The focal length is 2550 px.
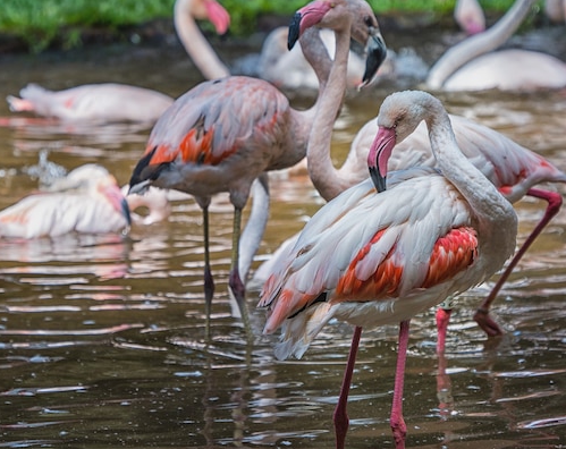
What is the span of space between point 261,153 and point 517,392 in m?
2.34

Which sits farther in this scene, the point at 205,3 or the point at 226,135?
the point at 205,3

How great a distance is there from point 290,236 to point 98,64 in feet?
35.5

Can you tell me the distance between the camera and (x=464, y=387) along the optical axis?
8142mm

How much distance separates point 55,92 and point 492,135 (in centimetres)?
1175

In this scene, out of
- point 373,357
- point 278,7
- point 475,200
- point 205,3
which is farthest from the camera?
point 278,7

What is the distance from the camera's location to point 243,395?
8.17 meters

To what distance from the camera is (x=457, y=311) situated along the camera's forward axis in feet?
33.5

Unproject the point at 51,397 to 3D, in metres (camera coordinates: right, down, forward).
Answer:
(-0.74, 0.55, 8.11)

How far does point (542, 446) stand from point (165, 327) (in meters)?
3.03

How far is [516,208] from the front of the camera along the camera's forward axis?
13264 mm

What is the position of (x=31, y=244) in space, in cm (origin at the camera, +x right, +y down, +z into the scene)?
(-127, 10, 1282)

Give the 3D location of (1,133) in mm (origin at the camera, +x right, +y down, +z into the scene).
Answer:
(-1985, -644, 17989)

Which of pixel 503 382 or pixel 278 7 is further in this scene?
pixel 278 7

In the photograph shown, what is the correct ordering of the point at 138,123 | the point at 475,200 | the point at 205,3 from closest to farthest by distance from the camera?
the point at 475,200, the point at 205,3, the point at 138,123

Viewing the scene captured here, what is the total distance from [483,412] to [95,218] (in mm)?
5872

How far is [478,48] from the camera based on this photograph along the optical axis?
1735 centimetres

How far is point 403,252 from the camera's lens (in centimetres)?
691

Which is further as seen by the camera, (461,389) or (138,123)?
(138,123)

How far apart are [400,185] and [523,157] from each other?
230 cm

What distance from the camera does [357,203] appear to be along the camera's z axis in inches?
290

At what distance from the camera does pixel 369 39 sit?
31.3 ft

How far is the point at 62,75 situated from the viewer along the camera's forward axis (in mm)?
22320
